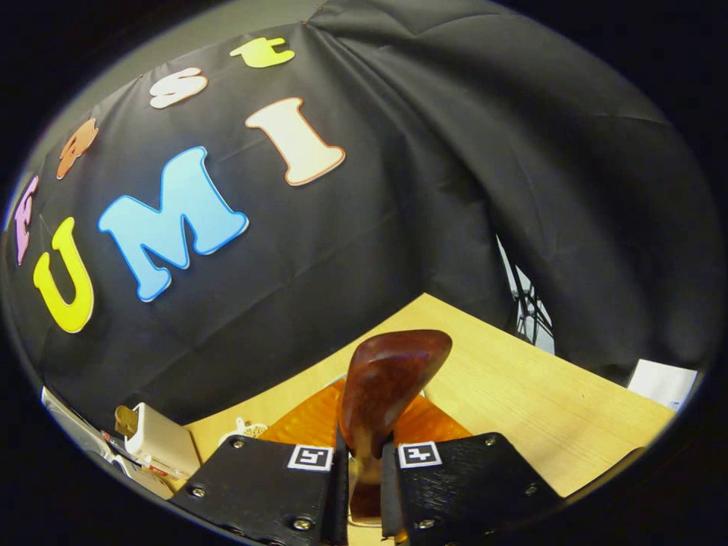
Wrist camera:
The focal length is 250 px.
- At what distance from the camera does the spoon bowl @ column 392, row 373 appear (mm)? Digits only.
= 66
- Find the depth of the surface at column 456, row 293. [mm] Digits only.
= 636
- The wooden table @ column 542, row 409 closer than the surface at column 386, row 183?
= yep
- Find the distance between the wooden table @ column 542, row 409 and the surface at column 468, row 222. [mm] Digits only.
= 529
